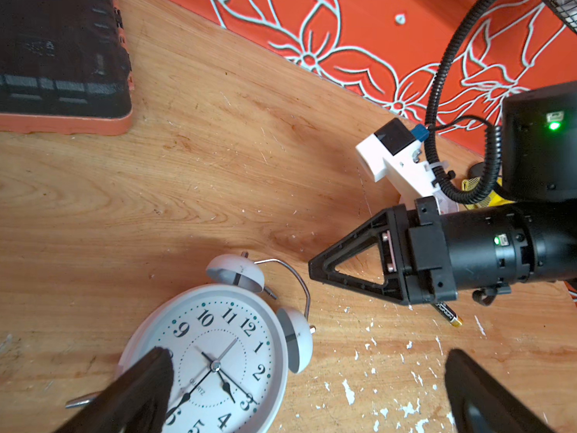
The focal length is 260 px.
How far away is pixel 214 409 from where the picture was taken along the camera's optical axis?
172mm

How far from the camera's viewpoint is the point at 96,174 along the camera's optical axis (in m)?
0.256

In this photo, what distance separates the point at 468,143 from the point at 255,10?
60.6 centimetres

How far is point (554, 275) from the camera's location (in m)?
0.151

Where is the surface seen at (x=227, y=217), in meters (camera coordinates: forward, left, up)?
(0.289, 0.063, 0.000)

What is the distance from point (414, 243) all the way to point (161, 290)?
0.206 metres

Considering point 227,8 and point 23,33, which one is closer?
point 23,33

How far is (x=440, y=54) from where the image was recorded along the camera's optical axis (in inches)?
19.39

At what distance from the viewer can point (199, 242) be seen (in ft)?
0.868

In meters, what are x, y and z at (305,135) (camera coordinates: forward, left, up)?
(0.402, -0.029, 0.116)

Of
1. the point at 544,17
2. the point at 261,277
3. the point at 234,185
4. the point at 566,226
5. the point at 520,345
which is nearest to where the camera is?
the point at 566,226

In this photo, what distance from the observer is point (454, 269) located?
0.165m

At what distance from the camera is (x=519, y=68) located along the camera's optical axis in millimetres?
505

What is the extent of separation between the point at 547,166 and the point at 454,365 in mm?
132

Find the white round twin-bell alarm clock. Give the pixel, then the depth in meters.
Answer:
(215, 368), 0.181 meters

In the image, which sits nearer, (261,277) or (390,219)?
(390,219)

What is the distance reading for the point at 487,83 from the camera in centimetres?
53.7

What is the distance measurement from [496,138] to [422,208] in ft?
0.204
